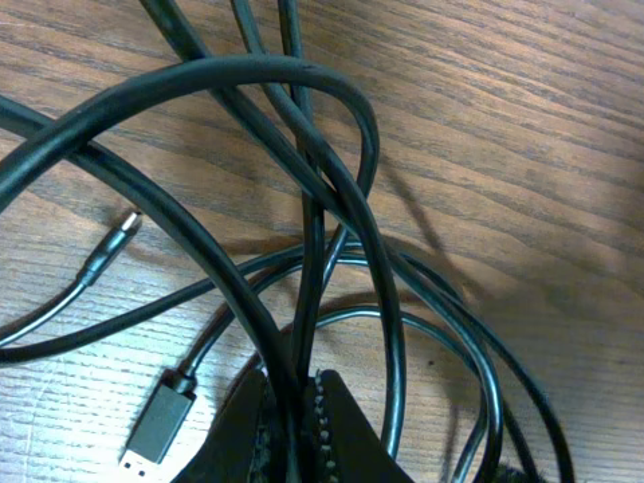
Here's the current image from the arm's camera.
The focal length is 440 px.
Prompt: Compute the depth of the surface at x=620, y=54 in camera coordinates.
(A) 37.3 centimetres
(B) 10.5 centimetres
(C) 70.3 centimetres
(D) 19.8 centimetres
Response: D

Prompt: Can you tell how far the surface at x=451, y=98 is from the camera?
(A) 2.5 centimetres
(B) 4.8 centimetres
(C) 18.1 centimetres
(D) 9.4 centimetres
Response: C

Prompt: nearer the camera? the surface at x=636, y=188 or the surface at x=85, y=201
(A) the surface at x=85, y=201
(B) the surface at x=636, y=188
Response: A

